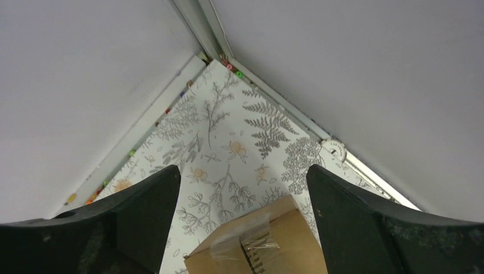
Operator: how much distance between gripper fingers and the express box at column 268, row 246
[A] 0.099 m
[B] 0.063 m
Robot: [B]
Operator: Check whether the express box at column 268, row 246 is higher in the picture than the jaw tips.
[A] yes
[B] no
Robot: [B]
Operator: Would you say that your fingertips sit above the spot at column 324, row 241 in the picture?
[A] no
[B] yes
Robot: [B]
